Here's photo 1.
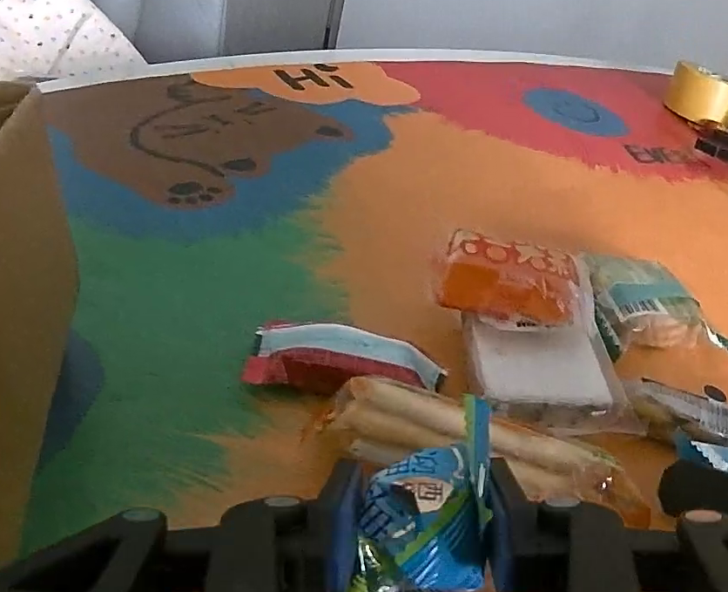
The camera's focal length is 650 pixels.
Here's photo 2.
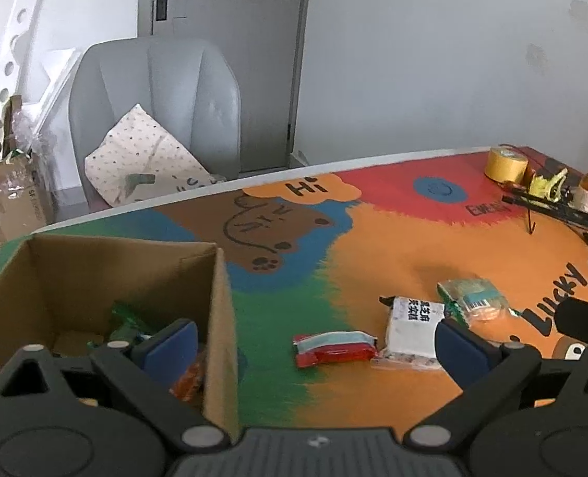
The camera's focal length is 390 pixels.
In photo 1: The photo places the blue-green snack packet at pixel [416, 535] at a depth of 0.124 metres.
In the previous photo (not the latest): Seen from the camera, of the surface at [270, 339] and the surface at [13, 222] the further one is the surface at [270, 339].
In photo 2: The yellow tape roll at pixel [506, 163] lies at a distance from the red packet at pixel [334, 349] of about 0.529 metres.
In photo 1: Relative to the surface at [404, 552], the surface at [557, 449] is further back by 0.062 metres.
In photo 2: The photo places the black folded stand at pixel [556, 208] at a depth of 0.558 metres.
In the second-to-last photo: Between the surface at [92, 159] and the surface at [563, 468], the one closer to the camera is the surface at [563, 468].
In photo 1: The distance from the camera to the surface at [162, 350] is 0.233 metres.
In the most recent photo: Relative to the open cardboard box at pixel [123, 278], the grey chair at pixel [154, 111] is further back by 0.712 metres.
